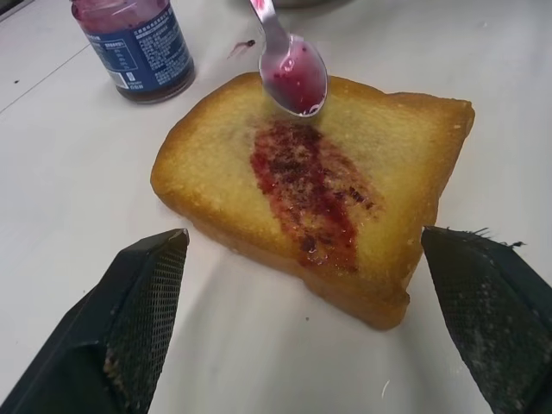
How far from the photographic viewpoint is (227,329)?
137 millimetres

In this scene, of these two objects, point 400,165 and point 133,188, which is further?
point 133,188

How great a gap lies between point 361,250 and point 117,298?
0.085m

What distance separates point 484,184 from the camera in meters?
0.156

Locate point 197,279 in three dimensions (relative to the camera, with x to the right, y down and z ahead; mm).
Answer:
(-33, 29, 152)

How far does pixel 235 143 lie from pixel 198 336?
9.1 cm

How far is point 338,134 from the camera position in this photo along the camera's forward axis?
0.526ft

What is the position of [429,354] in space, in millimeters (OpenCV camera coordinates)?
(54, 50, 119)

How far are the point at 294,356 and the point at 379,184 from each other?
0.245 feet

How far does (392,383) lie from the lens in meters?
0.116

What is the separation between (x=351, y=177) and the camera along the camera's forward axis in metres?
0.144

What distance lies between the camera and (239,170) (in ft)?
0.524

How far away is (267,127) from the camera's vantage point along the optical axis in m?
0.174

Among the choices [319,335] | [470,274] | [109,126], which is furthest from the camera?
[109,126]

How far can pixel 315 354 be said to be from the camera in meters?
0.126

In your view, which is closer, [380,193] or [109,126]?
[380,193]

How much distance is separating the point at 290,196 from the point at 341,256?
0.035m

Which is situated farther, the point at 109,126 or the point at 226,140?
the point at 109,126

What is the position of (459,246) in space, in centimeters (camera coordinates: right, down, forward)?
(4.4, 0.8, 8.2)

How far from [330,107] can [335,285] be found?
9.5 centimetres

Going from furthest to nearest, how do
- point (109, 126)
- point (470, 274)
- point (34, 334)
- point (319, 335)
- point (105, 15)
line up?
point (109, 126) → point (105, 15) → point (34, 334) → point (319, 335) → point (470, 274)

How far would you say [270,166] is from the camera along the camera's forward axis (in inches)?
6.19

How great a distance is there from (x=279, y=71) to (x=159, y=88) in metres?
0.114
